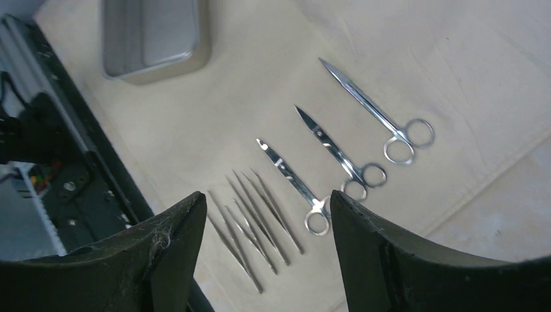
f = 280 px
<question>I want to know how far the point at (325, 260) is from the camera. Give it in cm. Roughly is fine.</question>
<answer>31 cm</answer>
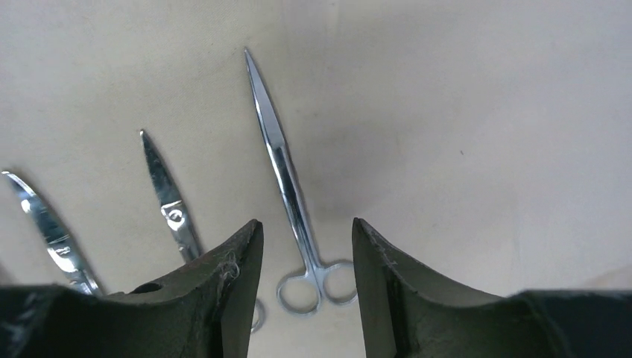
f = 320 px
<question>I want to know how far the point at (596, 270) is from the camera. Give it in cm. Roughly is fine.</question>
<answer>25 cm</answer>
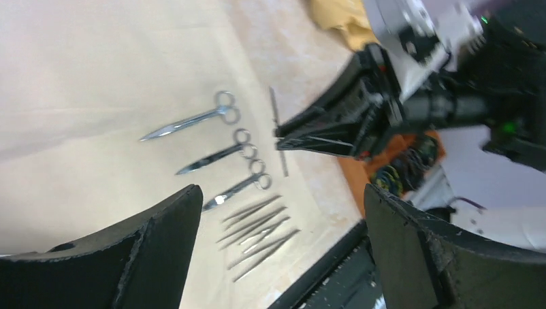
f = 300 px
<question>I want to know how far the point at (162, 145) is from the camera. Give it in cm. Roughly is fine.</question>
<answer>41 cm</answer>
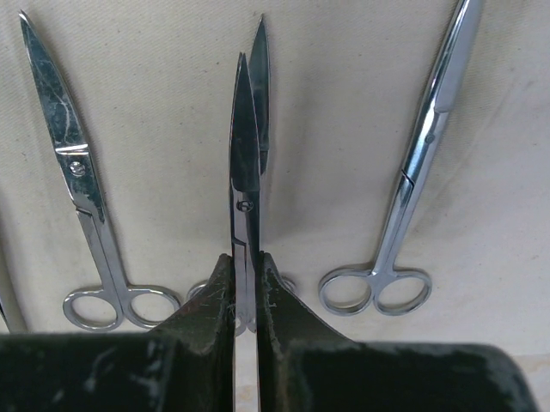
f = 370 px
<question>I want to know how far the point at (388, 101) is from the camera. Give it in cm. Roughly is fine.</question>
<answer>13 cm</answer>
